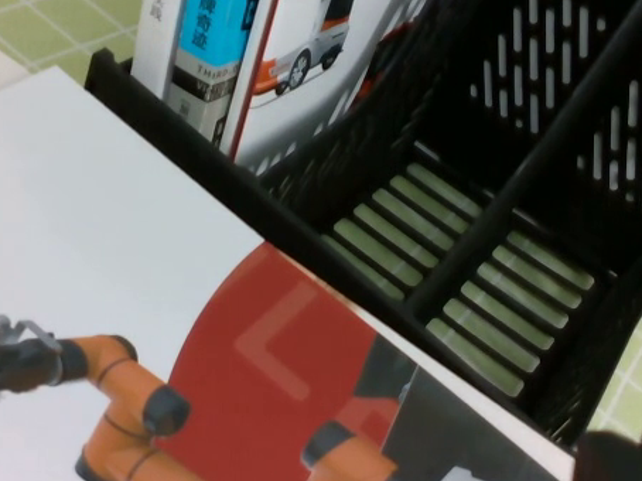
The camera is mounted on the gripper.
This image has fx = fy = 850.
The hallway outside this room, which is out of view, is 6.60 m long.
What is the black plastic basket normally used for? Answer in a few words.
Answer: Storing and carrying things
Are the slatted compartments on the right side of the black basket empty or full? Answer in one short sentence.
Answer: The compartments on the right side are empty.
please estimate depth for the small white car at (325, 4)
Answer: 38.8 cm
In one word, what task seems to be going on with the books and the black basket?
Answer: Organizing
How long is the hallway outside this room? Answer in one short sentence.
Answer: The hallway is 6.60 m long.
